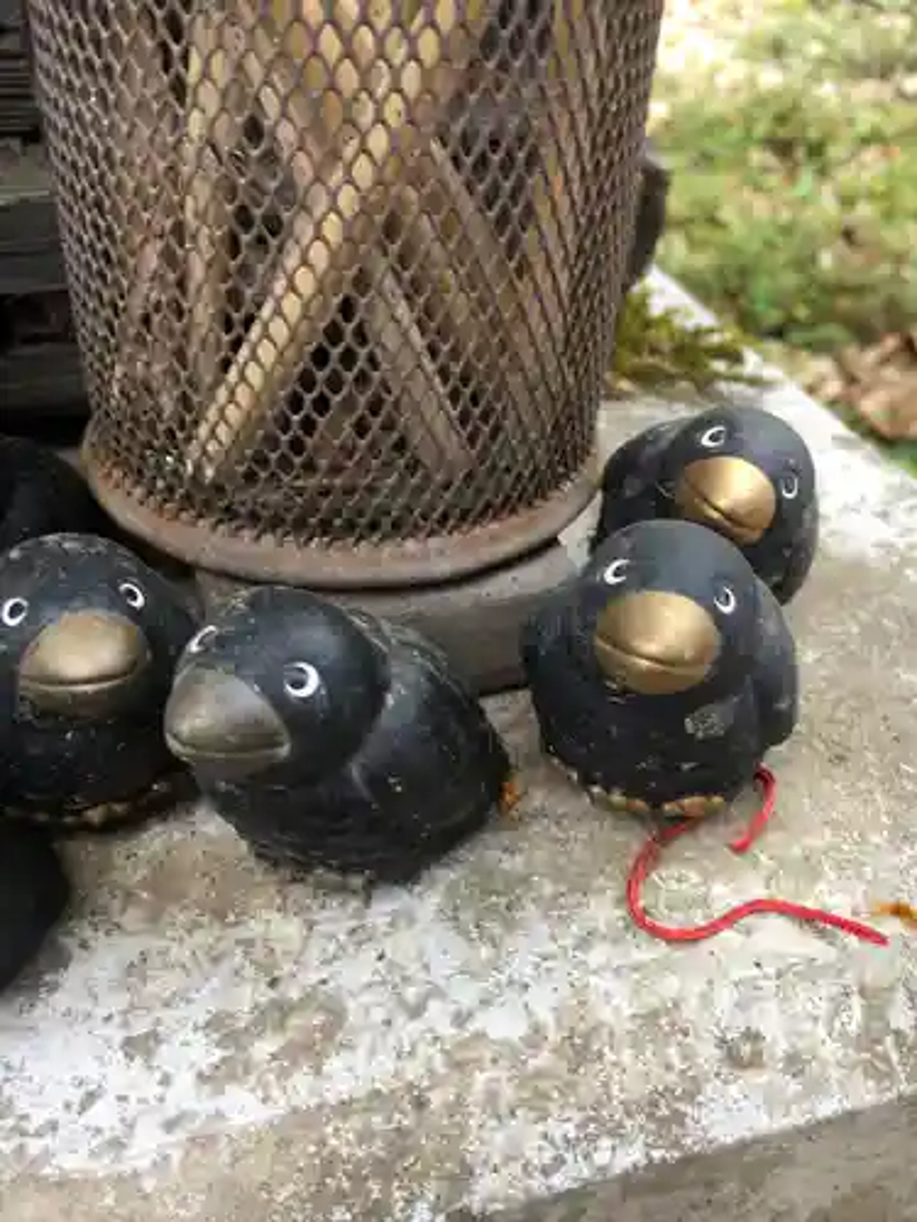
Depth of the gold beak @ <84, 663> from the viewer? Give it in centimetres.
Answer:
Roughly 44.1cm
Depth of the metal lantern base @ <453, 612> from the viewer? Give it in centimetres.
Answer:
Roughly 51.3cm
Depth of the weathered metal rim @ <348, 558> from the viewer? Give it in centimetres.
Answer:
Roughly 49.8cm
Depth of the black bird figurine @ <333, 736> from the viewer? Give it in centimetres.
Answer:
Roughly 44.0cm
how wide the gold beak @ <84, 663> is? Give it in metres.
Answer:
Roughly 0.027m
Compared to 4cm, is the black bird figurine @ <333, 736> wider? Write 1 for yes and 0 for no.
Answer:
1
